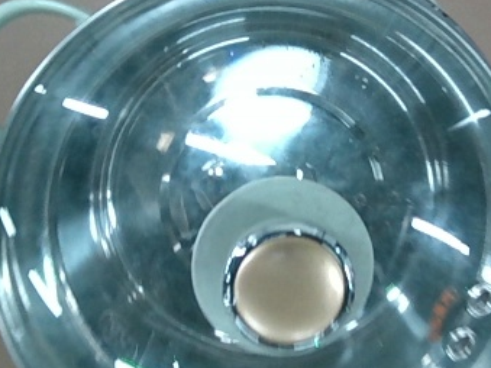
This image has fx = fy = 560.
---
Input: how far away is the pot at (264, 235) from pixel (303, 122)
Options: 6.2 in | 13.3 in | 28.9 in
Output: 6.2 in
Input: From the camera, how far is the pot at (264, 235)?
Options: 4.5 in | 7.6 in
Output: 7.6 in
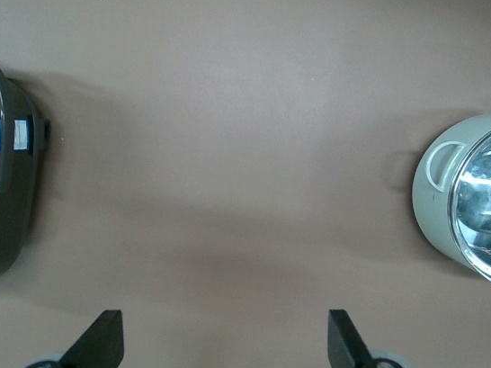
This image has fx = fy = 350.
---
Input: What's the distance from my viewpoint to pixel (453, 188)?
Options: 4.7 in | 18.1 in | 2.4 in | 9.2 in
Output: 18.1 in
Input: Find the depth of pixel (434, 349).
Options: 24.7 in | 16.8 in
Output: 24.7 in
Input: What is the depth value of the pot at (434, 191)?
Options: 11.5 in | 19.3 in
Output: 19.3 in
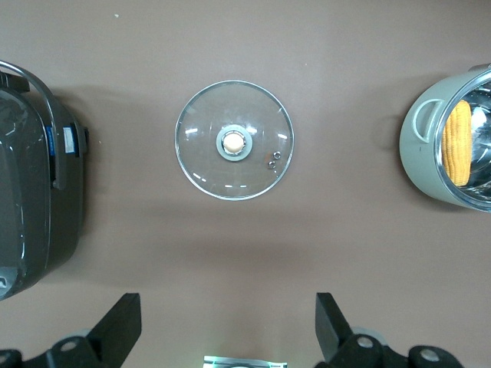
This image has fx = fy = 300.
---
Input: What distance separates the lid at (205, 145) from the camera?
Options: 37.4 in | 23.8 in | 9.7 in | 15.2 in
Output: 23.8 in
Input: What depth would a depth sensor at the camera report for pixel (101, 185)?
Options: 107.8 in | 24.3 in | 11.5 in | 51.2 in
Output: 24.3 in
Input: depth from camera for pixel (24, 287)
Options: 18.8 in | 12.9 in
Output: 18.8 in
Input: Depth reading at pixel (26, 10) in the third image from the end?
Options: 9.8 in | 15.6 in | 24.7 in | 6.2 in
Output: 9.8 in
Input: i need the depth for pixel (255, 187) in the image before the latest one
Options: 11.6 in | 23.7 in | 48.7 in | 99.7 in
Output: 23.7 in
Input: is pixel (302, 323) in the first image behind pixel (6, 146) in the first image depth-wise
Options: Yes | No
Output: No
